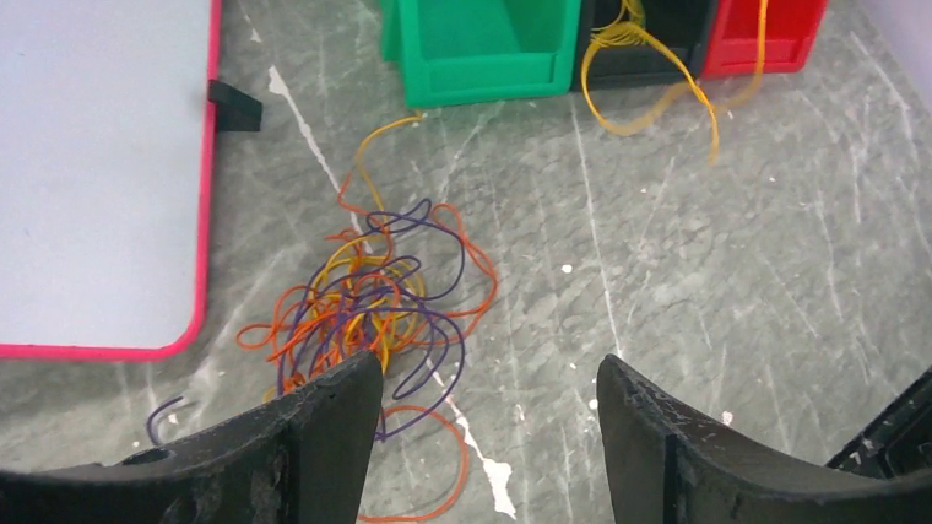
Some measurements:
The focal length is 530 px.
**Should you shift left or right to be lined up with the small black plastic bin @ (613,66)?
(A) right
(B) left**
A

**How close are the fingertips to the green plastic bin @ (451,36), distance-wise?
(A) 0.66 m
(B) 0.33 m**
B

**In the approach direction, what's the distance between the fingertips and the small black plastic bin @ (613,66)?
(A) 1.31 m
(B) 0.30 m
(C) 0.62 m
(D) 0.14 m**
B

